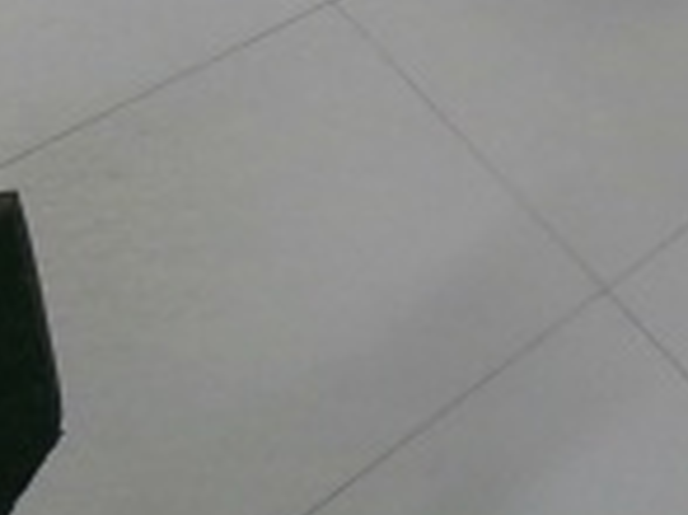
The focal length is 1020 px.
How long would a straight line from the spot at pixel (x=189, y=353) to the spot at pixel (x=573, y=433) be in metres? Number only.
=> 0.074
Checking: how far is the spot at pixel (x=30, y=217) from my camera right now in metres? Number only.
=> 0.206
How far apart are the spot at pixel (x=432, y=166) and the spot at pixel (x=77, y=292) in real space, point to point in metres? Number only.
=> 0.076
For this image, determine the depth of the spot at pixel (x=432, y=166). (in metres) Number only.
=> 0.218
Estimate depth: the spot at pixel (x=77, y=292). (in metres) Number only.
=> 0.199
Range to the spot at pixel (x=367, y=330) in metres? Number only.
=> 0.198
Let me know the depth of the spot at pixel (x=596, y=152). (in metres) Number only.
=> 0.223
